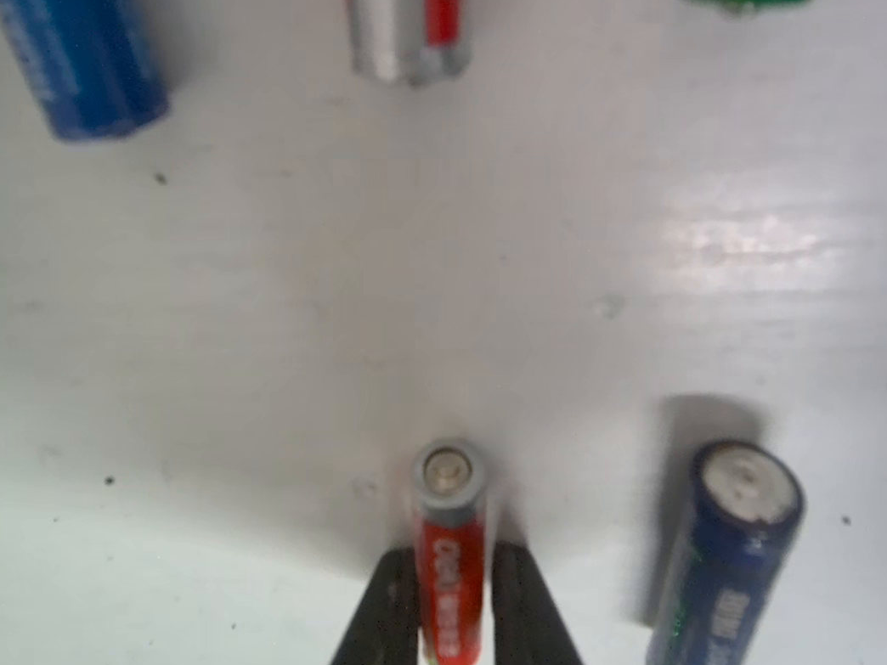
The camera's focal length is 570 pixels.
finger-to-small red battery at [449, 470] gap ... 28 mm
